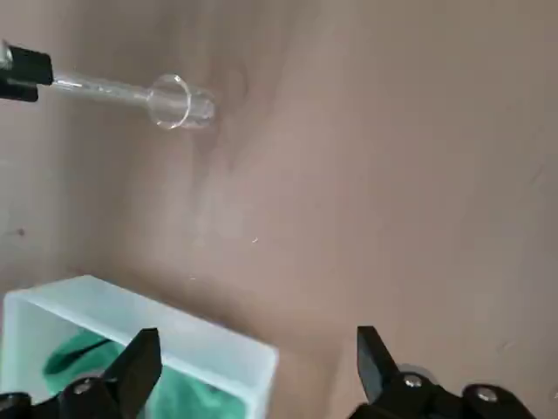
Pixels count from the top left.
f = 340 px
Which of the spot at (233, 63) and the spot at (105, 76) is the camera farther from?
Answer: I think the spot at (105, 76).
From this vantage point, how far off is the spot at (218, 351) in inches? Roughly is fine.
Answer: Depth: 15 inches.
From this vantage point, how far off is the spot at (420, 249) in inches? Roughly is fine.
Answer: That's 13 inches.
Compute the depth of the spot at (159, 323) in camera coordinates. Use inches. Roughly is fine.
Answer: About 16 inches from the camera.
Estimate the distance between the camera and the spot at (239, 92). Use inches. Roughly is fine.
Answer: Somewhere near 14 inches.
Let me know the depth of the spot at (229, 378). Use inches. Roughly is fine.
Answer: The camera is 13 inches from the spot at (229, 378).
